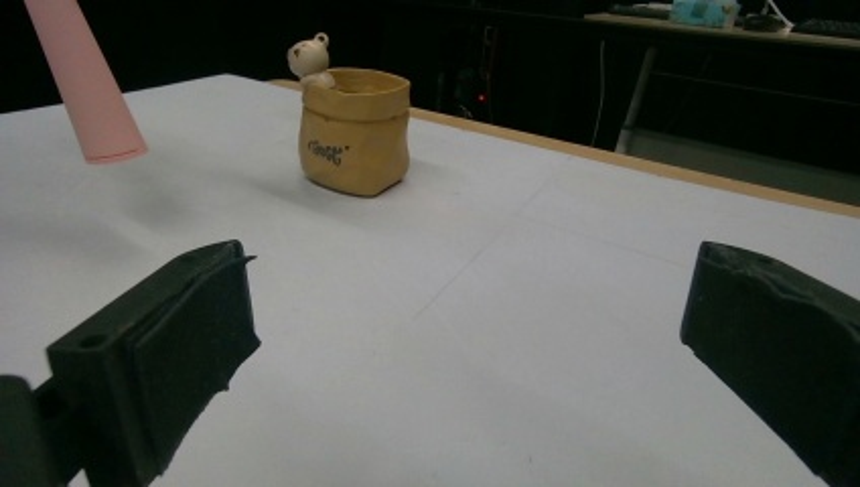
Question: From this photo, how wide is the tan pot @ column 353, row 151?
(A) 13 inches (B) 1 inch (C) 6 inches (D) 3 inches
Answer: (D) 3 inches

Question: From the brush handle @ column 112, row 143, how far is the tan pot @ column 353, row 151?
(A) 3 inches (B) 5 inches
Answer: (B) 5 inches

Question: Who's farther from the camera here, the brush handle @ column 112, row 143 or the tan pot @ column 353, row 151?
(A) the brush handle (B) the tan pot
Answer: (B) the tan pot

